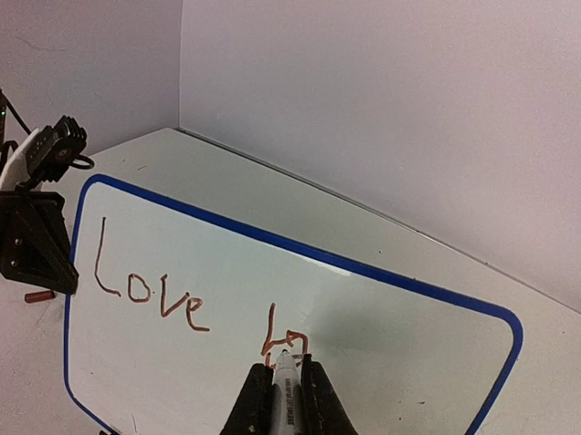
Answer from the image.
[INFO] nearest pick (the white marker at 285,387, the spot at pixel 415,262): the white marker at 285,387
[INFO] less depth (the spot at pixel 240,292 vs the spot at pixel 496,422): the spot at pixel 240,292
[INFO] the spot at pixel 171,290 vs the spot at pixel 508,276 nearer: the spot at pixel 171,290
